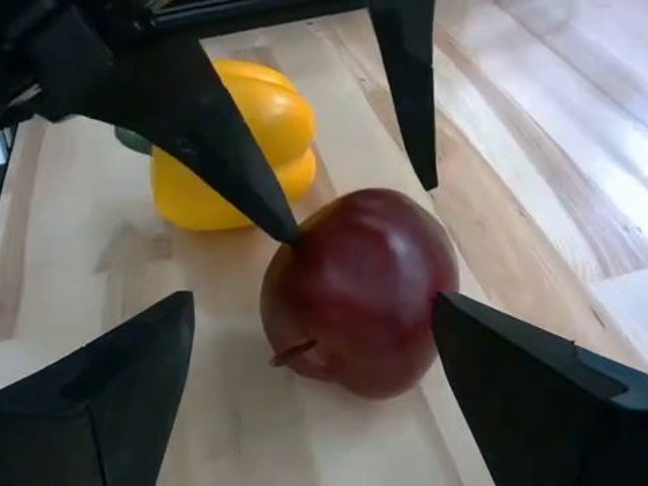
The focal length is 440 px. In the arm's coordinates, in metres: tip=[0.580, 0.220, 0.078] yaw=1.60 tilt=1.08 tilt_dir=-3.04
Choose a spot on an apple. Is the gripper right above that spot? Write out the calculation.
Apple: at (359, 292)
Spot straight below the gripper: (330, 394)
Error right in the image ≈ 0.012 m
Error up in the image ≈ 0.018 m
Image right, in the arm's axes = (cos(yaw), sin(yaw)) = (cos(1.60), sin(1.60)) = (-0.029, 1.000)
Image up, in the arm's axes = (-sin(yaw), cos(yaw)) = (-1.000, -0.029)
Move = error right · image right + error up · image up = 0.012 · (-0.029, 1.000) + 0.018 · (-1.000, -0.029) = (-0.018, 0.011) m
New position = tip + move = (0.580, 0.220) + (-0.018, 0.011) = (0.562, 0.231) m
Length of the move = √((-0.018)² + 0.011²) = 0.021 m
Lined up (within 0.02 m)? 0.021 ≥ 0.02, so no
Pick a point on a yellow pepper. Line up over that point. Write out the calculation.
Yellow pepper: at (269, 119)
Spot straight below the gripper: (330, 394)
Error right in the image ≈ -0.017 m
Error up in the image ≈ 0.102 m
Image right, in the arm's axes = (cos(yaw), sin(yaw)) = (cos(1.60), sin(1.60)) = (-0.029, 1.000)
Image up, in the arm's axes = (-sin(yaw), cos(yaw)) = (-1.000, -0.029)
Move = error right · image right + error up · image up = -0.017 · (-0.029, 1.000) + 0.102 · (-1.000, -0.029) = (-0.102, -0.020) m
New position = tip + move = (0.580, 0.220) + (-0.102, -0.020) = (0.478, 0.200) m
Length of the move = √((-0.102)² + (-0.020)²) = 0.104 m
Already lined up (within 0.02 m)? 0.104 ≥ 0.02, so no
